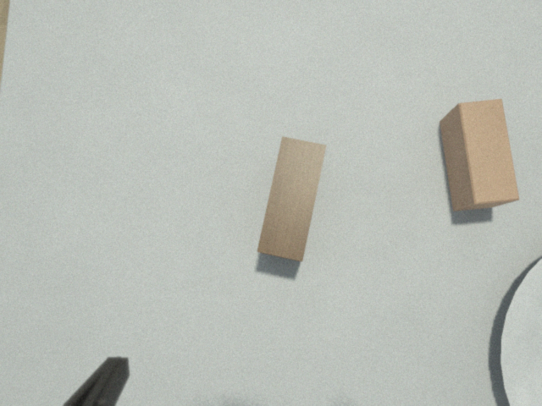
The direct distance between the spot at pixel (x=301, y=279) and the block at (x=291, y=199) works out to 8.4 centimeters.
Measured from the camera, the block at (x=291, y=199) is 34.2 centimeters away.
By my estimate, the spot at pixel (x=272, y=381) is 37.9 centimeters from the camera.
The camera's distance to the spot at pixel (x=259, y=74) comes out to 41.6 centimeters.
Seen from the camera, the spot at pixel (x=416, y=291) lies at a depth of 38.3 centimeters.
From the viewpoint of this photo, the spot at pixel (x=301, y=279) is 38.9 centimeters away.
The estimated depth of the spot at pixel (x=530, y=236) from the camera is 38.5 centimeters.
